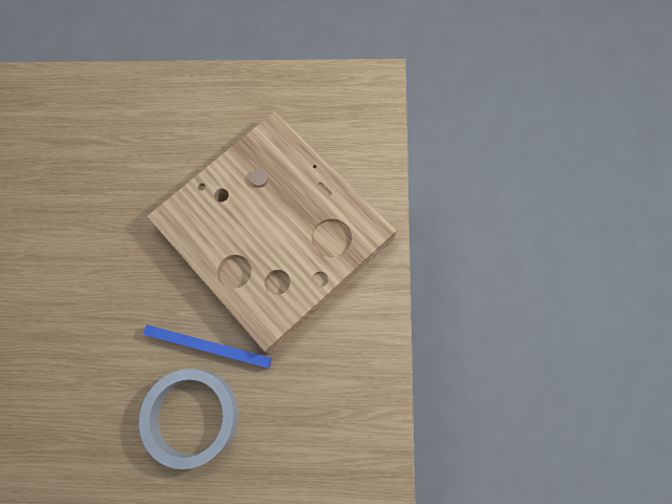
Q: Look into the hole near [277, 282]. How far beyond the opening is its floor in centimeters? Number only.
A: 1.4
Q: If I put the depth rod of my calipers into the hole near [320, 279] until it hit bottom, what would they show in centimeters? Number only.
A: 0.7
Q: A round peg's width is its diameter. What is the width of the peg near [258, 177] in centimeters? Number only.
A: 2.0
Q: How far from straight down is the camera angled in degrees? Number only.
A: 15
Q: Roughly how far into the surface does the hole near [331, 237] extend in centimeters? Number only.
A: 0.7
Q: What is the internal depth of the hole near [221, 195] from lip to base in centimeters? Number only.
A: 2.9
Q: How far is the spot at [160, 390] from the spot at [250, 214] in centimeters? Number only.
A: 20.8
